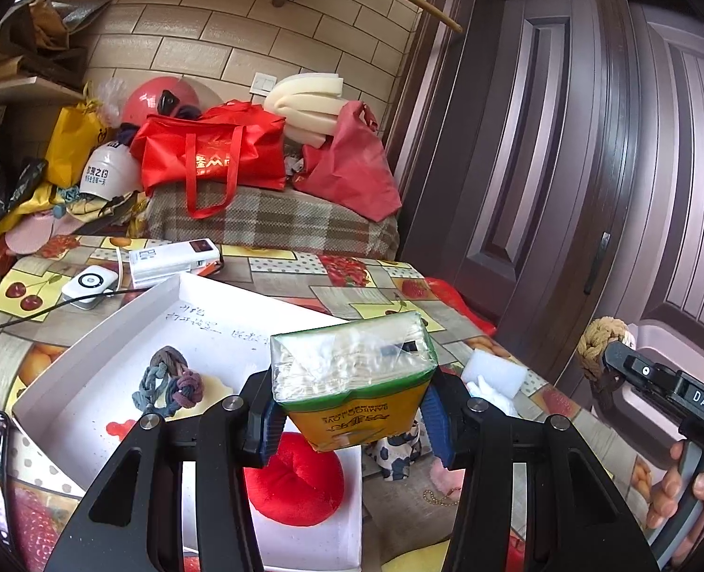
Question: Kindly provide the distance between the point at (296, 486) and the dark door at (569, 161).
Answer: 35.7 inches

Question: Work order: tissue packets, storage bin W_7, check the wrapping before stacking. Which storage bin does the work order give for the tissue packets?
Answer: Bin W_7

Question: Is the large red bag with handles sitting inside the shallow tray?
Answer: No, it isn't.

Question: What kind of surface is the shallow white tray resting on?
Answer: It is resting on a table covered with a colorful cloth patterned with fruit and squares.

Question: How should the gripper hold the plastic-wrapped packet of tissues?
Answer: Grip it gently by its sides so that the soft packet isn't crushed.

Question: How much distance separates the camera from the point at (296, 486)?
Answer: 5.4 inches

